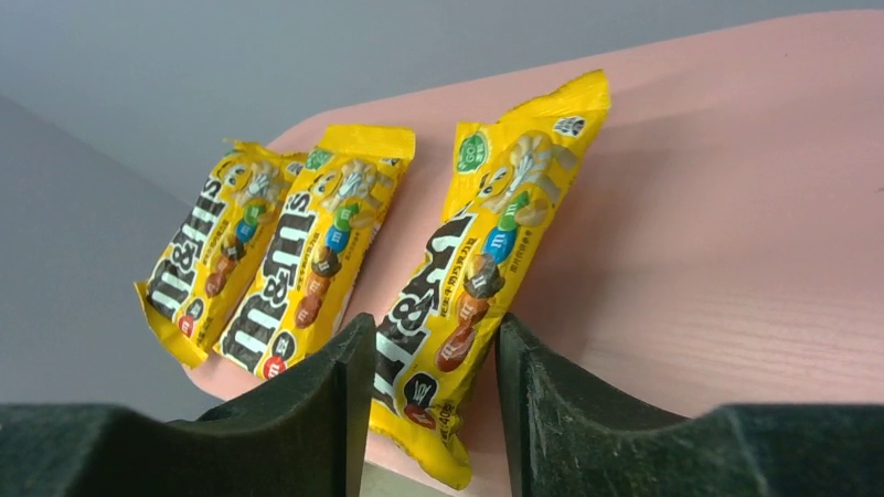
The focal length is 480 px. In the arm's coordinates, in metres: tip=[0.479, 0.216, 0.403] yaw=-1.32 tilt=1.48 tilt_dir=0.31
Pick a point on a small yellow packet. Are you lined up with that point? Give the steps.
Small yellow packet: pixel (192, 289)
Where the gripper would land, going straight down: (435, 321)
Offset right in the image ≈ -0.153 m
Offset up in the image ≈ 0.060 m
Image right, in the arm's axes = (cos(yaw), sin(yaw)) = (cos(-1.32), sin(-1.32)) = (0.248, -0.969)
Image up, in the arm's axes = (-sin(yaw), cos(yaw)) = (0.969, 0.248)
Move = offset right × image right + offset up × image up = -0.153 × (0.248, -0.969) + 0.060 × (0.969, 0.248) = (0.020, 0.163) m
Target = tip + move = (0.479, 0.216) + (0.020, 0.163) = (0.499, 0.379) m
Distance to move = √(0.020² + 0.163²) = 0.164 m
Lined up (within 0.02 m)? 0.164 ≥ 0.02, so no
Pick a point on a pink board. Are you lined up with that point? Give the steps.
Pink board: pixel (712, 284)
Where the gripper would land, going straight down: (435, 321)
Offset right in the image ≈ 0.076 m
Offset up in the image ≈ 0.001 m
Image right, in the arm's axes = (cos(yaw), sin(yaw)) = (cos(-1.32), sin(-1.32)) = (0.248, -0.969)
Image up, in the arm's axes = (-sin(yaw), cos(yaw)) = (0.969, 0.248)
Move = offset right × image right + offset up × image up = 0.076 × (0.248, -0.969) + 0.001 × (0.969, 0.248) = (0.020, -0.073) m
Target = tip + move = (0.479, 0.216) + (0.020, -0.073) = (0.499, 0.143) m
Distance to move = √(0.020² + (-0.073)²) = 0.076 m
Lined up (within 0.02 m)? 0.076 ≥ 0.02, so no
